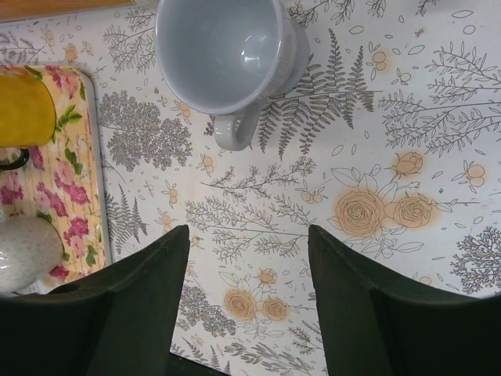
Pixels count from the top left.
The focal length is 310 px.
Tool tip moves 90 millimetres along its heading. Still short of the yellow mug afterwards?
yes
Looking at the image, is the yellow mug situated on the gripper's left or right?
left
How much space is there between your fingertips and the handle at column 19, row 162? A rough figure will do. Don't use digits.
four hundred thirty millimetres
